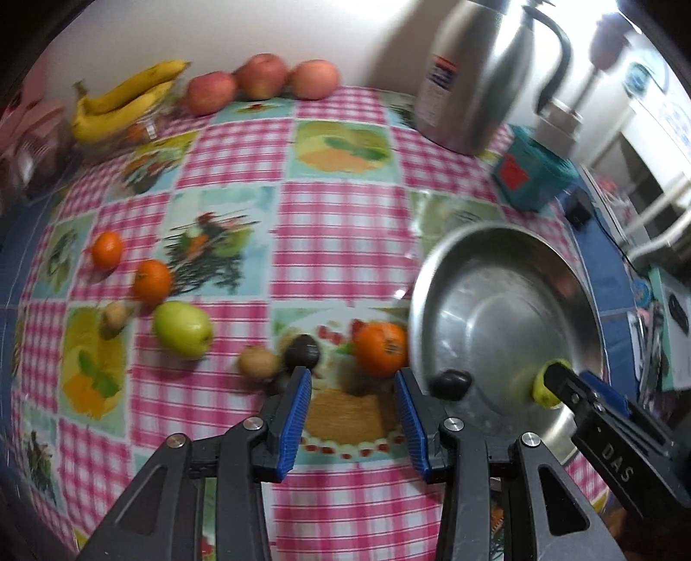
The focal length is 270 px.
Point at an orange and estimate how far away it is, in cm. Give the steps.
Pixel: (380, 347)
Edges: (379, 321), (379, 377)
Size in pixels = 377 - 321 = 56 px
Actual size ~ 3.7 cm
Depth = focal length * actual size / size in pixels = 270 * 3.7 / 56 = 17.8 cm
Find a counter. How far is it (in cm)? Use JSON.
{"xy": [242, 143], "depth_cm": 24.9}
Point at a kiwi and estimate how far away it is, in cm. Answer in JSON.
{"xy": [258, 364], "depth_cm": 15.9}
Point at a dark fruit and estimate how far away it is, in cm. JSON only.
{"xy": [302, 350], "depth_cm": 16.8}
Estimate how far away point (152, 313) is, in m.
0.179
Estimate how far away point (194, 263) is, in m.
0.198
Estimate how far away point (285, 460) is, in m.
0.069
